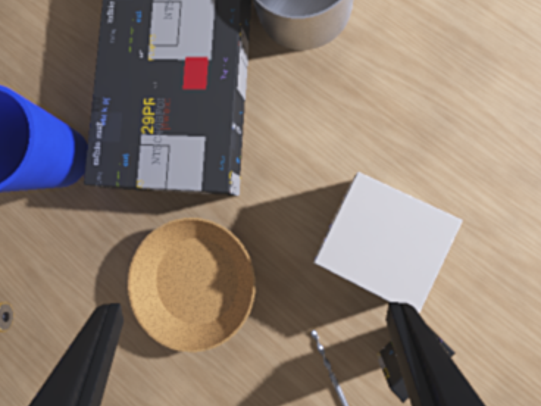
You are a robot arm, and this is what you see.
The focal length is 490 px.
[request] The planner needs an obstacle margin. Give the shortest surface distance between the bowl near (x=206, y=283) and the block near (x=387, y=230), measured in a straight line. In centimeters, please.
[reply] about 4.1 centimetres
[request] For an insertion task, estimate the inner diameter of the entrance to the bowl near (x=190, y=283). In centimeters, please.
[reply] about 8.5 centimetres
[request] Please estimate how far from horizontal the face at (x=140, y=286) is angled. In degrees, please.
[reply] about 53°
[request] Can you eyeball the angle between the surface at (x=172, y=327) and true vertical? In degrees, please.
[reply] about 41°
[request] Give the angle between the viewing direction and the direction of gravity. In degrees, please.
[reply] about 6°
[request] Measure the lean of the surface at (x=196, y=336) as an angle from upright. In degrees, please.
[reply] about 39°
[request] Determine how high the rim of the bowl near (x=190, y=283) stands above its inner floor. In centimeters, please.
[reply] about 1.7 centimetres
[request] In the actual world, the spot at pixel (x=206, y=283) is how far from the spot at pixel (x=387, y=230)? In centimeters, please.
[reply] about 13.4 centimetres
